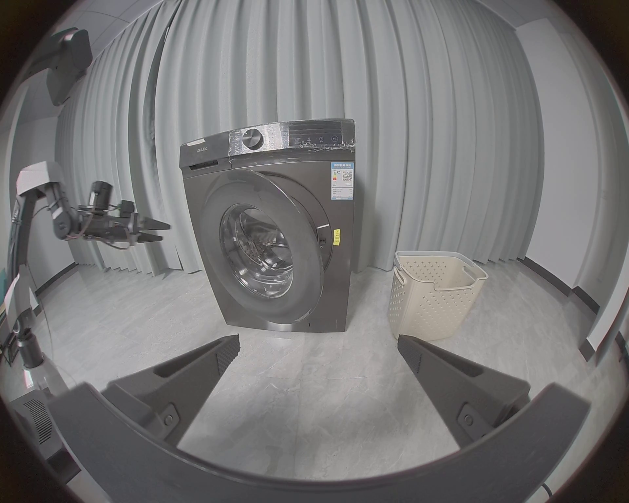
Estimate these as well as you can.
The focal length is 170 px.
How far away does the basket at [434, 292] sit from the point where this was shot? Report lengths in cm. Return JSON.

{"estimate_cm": 52.8}

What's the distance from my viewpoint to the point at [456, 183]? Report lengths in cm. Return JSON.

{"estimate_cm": 95.3}

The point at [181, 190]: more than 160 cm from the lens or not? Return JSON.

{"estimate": false}

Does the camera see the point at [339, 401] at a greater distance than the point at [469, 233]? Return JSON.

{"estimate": false}

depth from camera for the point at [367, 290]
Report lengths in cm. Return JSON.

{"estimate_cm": 104.1}

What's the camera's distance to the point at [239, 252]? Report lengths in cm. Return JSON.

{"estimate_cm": 59.4}

